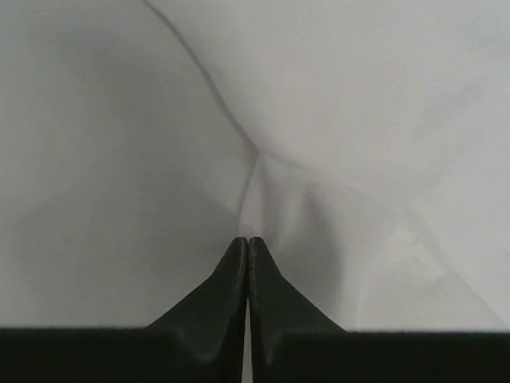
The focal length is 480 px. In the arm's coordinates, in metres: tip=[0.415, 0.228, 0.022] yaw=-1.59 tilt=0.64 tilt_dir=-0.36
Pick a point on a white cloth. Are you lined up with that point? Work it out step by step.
White cloth: at (392, 41)
Going straight down, the gripper lands at: (244, 242)
Gap right in the picture ≈ 0.047 m
Gap up in the picture ≈ 0.062 m
Picture right, in the arm's axes = (cos(yaw), sin(yaw)) = (cos(-1.59), sin(-1.59)) = (-0.019, -1.000)
Picture up, in the arm's axes = (-sin(yaw), cos(yaw)) = (1.000, -0.019)
Move = gap right × picture right + gap up × picture up = 0.047 × (-0.019, -1.000) + 0.062 × (1.000, -0.019) = (0.061, -0.048) m
Goal = tip + move = (0.415, 0.228) + (0.061, -0.048) = (0.476, 0.180) m
Distance to move = √(0.061² + (-0.048)²) = 0.078 m
Lined up (within 0.02 m)? 0.078 ≥ 0.02, so no
